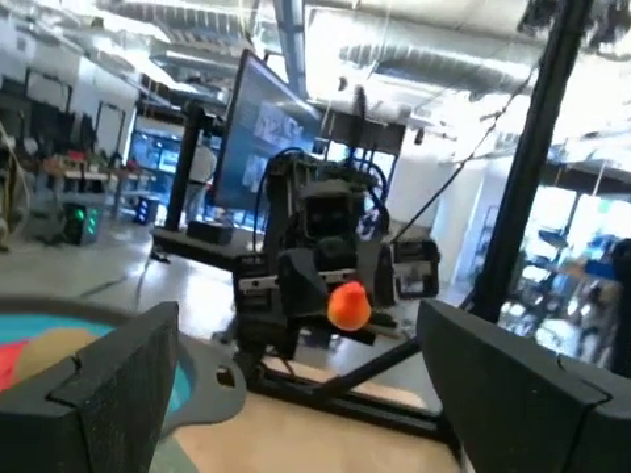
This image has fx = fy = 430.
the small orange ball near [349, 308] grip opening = 3cm
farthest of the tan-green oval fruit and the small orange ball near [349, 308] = the small orange ball
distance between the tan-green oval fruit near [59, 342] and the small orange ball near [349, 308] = 18cm
